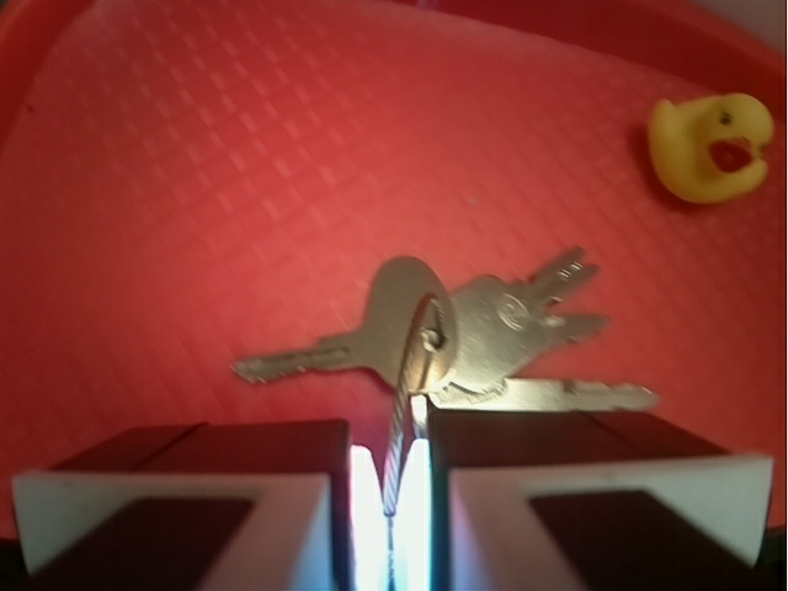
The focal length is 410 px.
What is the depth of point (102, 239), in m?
0.096
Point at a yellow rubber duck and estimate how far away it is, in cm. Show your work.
Location: (707, 142)
Edge pixels: (651, 155), (766, 144)
Size in the image = sqrt((766 - 651)^2 + (155 - 144)^2) = 116 px
Real size: about 2.8 cm
Distance = focal length * real size / size in the image = 410 * 2.8 / 116 = 9.9 cm
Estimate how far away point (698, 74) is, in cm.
12.0
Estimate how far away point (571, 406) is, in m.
0.094
